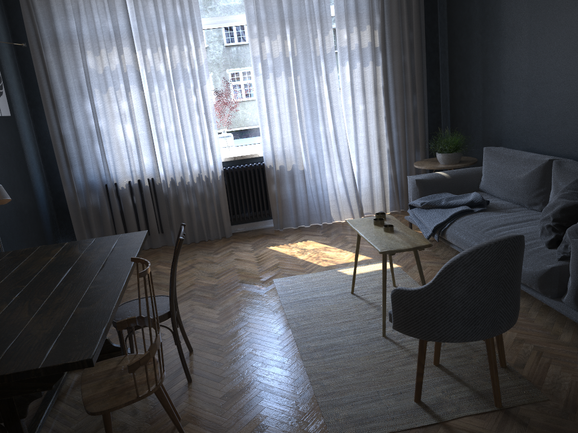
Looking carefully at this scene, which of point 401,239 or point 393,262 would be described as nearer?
point 401,239

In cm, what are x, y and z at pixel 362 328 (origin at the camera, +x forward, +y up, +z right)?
(307, -64, 45)

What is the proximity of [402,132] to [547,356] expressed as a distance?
3.25 m

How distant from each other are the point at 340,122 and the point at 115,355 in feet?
10.8

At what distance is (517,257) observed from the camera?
2063 millimetres

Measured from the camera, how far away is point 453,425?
85.0 inches

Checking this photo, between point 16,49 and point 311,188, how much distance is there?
318 centimetres

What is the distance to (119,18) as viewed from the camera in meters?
4.73

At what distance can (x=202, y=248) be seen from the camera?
511 centimetres

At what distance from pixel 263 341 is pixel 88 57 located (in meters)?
3.37

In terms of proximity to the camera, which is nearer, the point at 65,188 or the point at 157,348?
the point at 157,348

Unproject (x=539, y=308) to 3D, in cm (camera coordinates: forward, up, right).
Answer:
(307, -52, 154)

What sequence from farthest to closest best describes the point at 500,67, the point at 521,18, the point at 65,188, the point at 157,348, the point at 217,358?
the point at 65,188 → the point at 500,67 → the point at 521,18 → the point at 217,358 → the point at 157,348

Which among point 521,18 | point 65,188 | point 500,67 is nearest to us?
point 521,18

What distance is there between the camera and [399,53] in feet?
16.9

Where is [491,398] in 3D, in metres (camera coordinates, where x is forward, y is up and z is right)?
(2.29, -0.80, 0.93)

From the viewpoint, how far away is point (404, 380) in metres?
2.51

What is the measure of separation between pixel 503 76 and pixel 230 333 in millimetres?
3207

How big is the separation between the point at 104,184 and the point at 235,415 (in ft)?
11.1

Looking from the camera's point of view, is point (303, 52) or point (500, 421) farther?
point (303, 52)

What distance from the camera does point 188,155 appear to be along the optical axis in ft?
16.6

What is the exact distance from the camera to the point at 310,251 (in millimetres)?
4626

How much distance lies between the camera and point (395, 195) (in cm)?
555
